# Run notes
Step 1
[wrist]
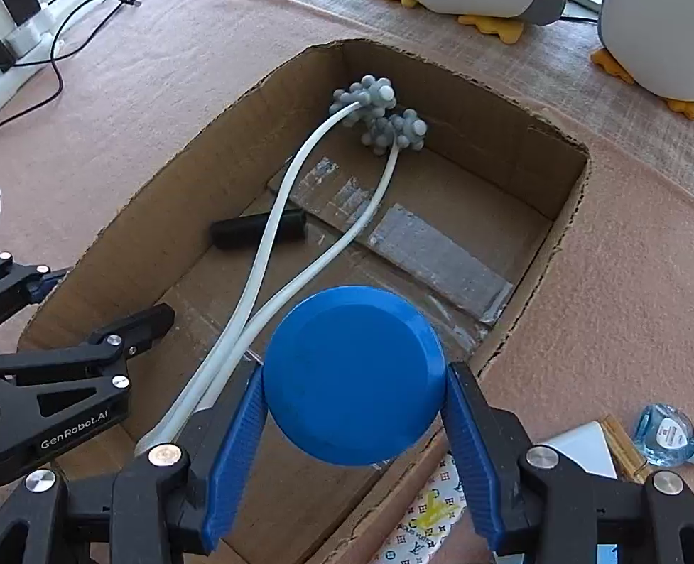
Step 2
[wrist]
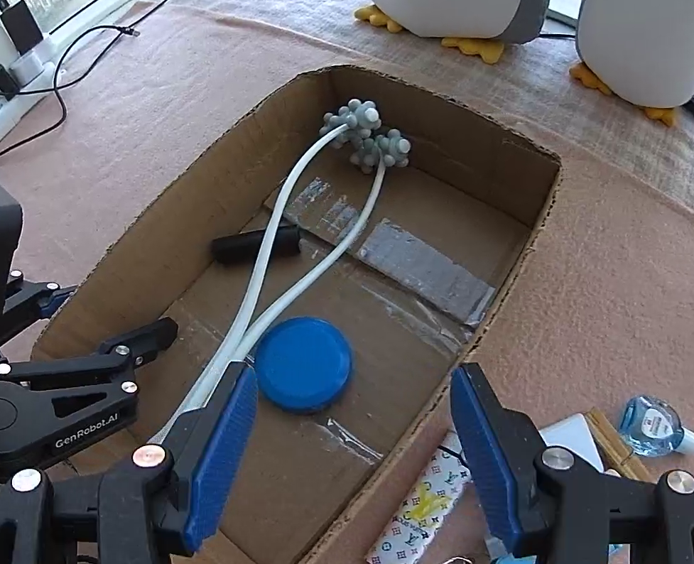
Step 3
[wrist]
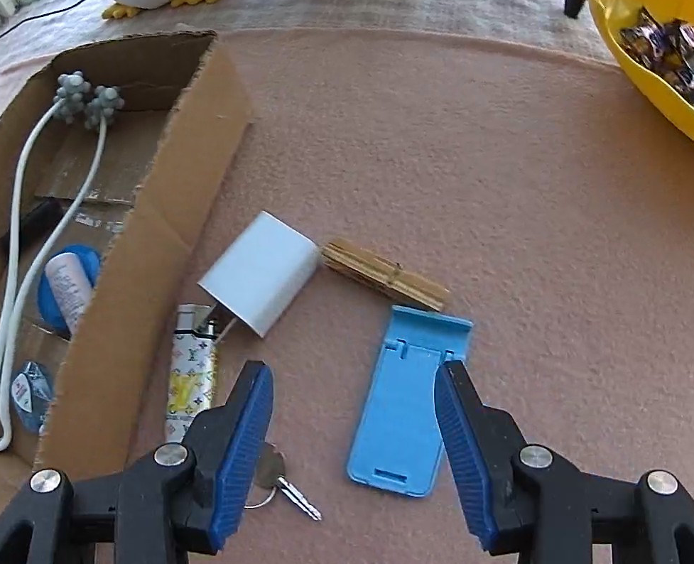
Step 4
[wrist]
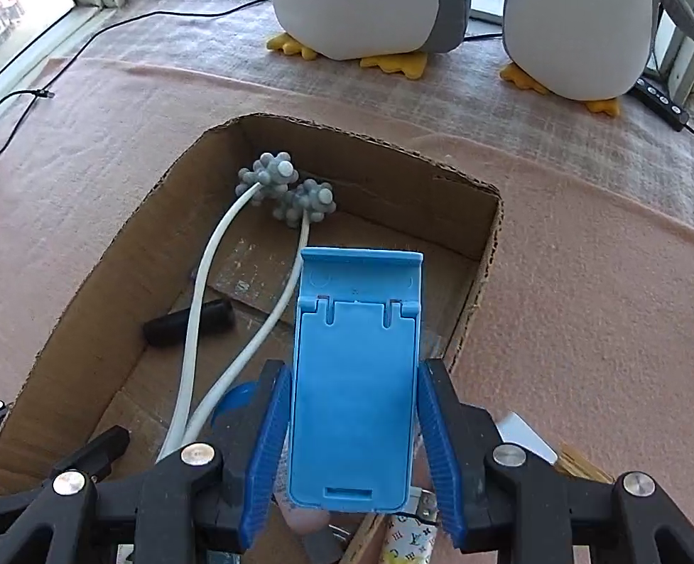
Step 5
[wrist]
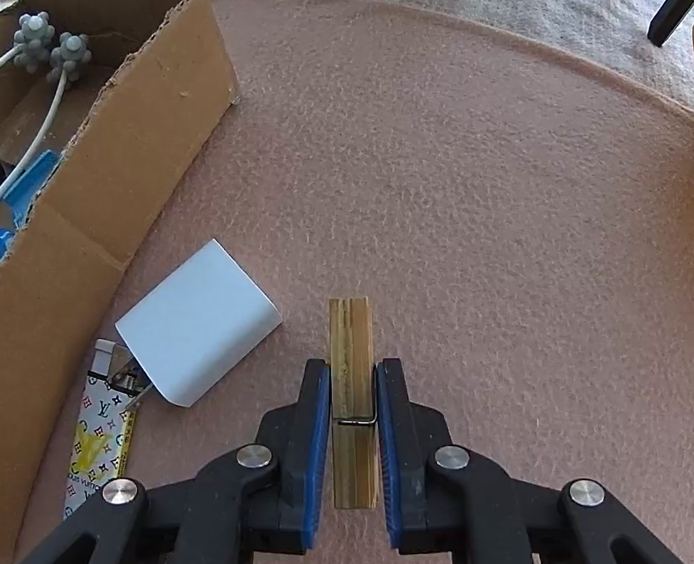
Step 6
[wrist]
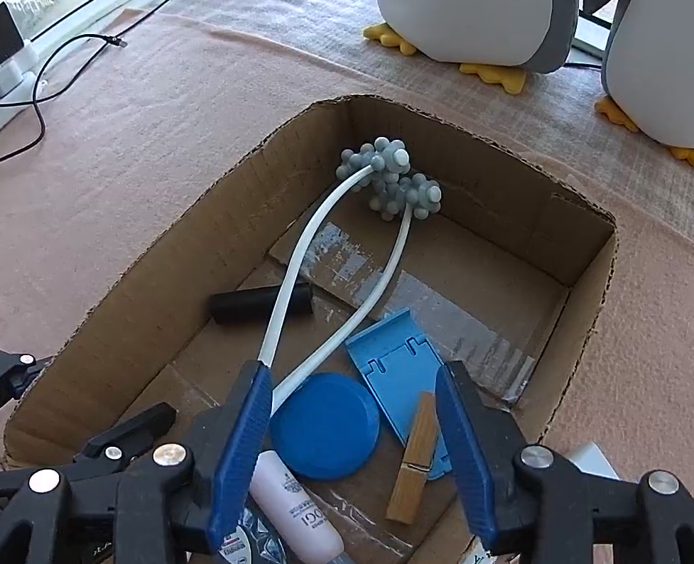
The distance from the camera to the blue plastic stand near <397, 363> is 20 centimetres.
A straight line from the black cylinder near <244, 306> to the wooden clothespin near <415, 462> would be 11 centimetres long.
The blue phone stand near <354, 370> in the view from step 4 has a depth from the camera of 12 centimetres.
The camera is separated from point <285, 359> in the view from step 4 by 23 centimetres.
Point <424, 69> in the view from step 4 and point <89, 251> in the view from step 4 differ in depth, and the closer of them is point <89, 251> in the view from step 4.
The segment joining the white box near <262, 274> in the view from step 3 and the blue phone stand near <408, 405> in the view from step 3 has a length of 8 centimetres.
